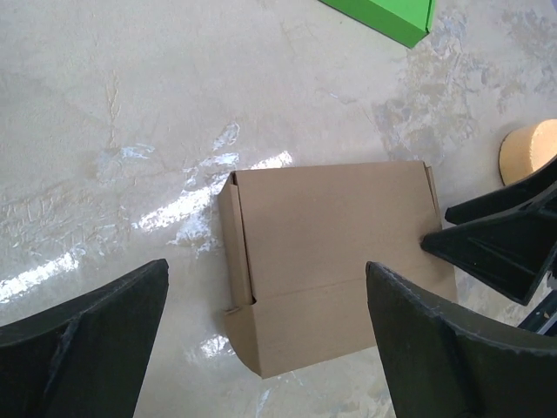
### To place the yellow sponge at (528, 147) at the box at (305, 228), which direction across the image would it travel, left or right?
left

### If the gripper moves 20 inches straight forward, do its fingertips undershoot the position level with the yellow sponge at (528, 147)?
no

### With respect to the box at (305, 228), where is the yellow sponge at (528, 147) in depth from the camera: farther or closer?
farther

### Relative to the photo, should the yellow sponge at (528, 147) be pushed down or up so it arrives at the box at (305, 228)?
down

